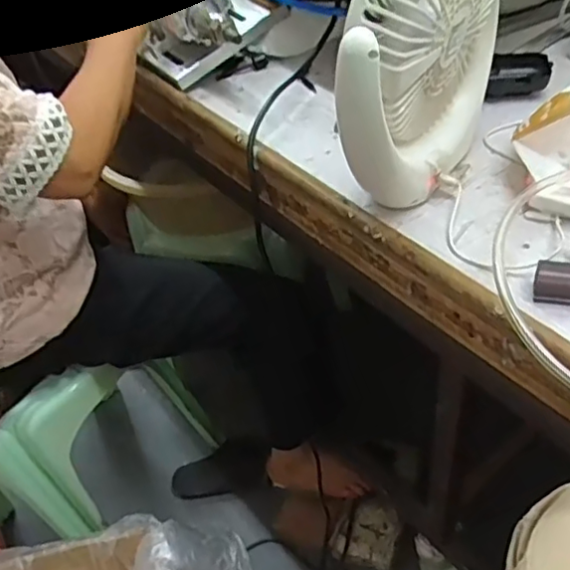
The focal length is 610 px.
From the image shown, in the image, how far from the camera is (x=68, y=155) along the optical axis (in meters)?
0.599

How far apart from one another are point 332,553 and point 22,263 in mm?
678

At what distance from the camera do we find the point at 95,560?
0.647 m

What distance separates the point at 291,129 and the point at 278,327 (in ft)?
0.936

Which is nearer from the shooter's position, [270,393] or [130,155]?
[270,393]

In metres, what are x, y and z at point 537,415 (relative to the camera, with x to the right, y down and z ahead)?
(0.202, 0.104, 0.459)

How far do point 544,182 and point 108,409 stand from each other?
1100 millimetres

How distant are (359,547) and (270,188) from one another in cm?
66.5

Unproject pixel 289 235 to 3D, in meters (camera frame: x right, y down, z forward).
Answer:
(0.008, -0.051, 0.675)

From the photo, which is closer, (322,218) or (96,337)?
(322,218)

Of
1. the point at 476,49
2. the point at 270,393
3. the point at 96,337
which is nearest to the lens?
the point at 476,49

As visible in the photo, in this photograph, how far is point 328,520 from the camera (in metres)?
1.034

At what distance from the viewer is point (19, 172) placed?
0.578 metres

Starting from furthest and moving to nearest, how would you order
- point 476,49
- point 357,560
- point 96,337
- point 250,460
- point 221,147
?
point 250,460 → point 357,560 → point 96,337 → point 221,147 → point 476,49

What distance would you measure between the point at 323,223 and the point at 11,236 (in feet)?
1.142

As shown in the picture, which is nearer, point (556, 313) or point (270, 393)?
point (556, 313)

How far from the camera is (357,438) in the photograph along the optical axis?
93.0 cm

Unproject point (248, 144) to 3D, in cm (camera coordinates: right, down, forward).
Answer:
(-3.3, -13.7, 63.9)

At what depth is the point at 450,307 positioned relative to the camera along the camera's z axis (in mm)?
486

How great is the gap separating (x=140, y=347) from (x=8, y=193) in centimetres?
27.2

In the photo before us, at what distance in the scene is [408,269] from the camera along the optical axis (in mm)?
509

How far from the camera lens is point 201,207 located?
3.272 ft

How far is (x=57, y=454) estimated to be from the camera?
859mm
